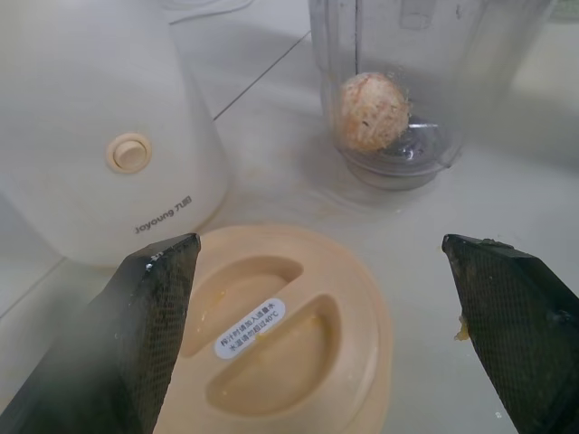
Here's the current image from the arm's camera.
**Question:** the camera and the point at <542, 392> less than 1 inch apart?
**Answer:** No

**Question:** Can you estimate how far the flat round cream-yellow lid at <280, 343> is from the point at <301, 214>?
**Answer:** 3.9 inches

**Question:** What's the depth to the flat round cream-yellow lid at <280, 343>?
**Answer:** 6.5 inches

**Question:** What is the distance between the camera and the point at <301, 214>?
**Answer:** 9.6 inches

